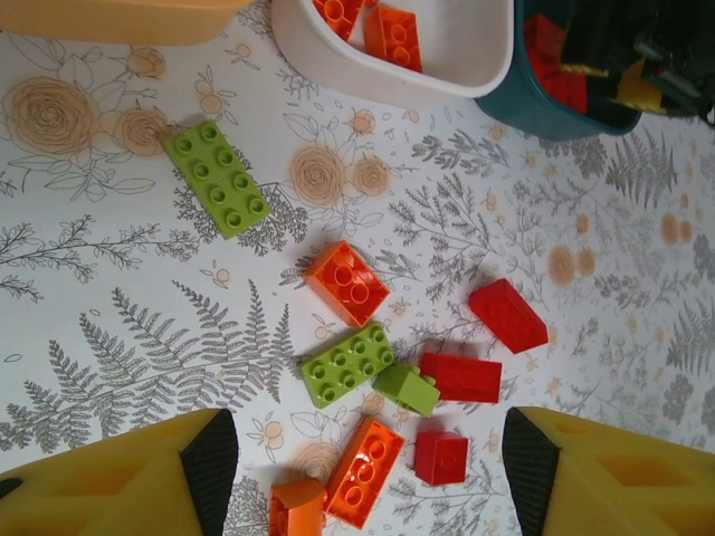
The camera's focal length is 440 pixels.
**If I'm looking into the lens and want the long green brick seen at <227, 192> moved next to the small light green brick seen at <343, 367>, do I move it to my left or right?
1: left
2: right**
1

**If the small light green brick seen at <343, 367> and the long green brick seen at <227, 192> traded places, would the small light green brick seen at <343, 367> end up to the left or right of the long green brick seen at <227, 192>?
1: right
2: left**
2

